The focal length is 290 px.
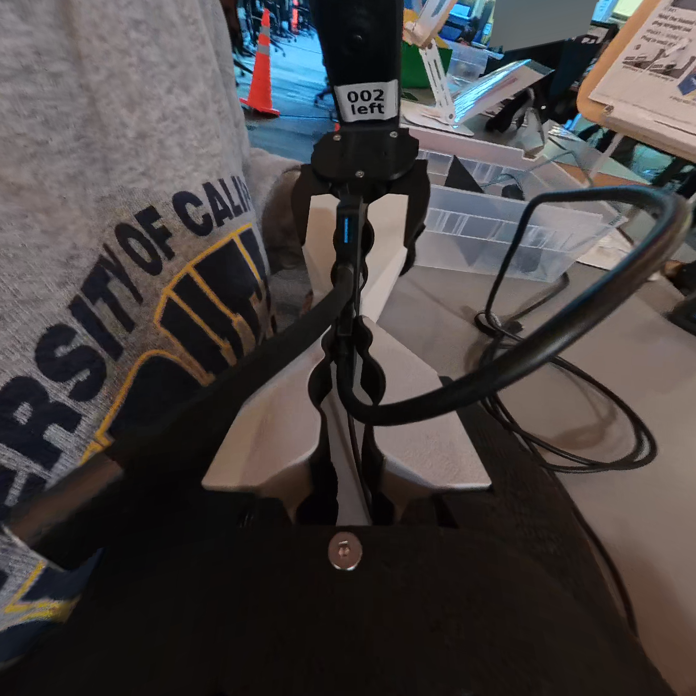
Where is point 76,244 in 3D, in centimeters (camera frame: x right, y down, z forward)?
(-8.4, -3.2, 9.0)

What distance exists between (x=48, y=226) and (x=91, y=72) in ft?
0.146

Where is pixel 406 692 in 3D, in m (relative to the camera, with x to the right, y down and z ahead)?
(0.007, 0.043, 0.037)

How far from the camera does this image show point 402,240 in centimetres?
17.5

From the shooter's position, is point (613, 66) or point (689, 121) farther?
point (613, 66)

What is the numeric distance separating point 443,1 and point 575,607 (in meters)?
0.835

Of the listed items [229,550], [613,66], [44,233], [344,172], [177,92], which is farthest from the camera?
[613,66]

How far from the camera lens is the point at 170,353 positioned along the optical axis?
0.122 meters

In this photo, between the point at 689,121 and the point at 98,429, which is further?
the point at 689,121

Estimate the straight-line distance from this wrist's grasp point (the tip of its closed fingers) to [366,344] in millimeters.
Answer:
39

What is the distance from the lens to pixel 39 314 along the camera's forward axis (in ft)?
0.262

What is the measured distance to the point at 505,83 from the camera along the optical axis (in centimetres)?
67.7

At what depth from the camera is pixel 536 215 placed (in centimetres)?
32.3

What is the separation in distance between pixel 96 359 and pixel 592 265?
0.624 m

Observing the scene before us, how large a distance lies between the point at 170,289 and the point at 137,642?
4.68 inches

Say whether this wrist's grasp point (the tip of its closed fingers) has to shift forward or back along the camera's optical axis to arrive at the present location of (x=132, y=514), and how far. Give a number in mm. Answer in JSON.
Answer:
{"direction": "back", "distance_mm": 95}

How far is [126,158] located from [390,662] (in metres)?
0.147

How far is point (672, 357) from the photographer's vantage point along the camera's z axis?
35.5cm

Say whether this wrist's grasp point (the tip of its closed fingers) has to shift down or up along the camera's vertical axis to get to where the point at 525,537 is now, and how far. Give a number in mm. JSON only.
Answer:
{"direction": "down", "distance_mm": 49}

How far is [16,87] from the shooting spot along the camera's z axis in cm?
6.6

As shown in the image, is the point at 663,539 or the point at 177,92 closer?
the point at 177,92

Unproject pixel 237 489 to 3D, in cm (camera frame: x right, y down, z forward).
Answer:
(-2.4, 3.1, 6.4)

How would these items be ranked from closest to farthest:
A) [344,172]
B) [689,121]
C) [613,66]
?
[344,172], [689,121], [613,66]

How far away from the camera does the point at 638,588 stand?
0.189 meters

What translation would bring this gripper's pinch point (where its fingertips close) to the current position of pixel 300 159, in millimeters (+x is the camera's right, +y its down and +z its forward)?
(-394, -1546, 2260)

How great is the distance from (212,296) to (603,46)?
325.5 centimetres

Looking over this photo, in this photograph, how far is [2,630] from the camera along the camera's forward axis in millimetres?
79
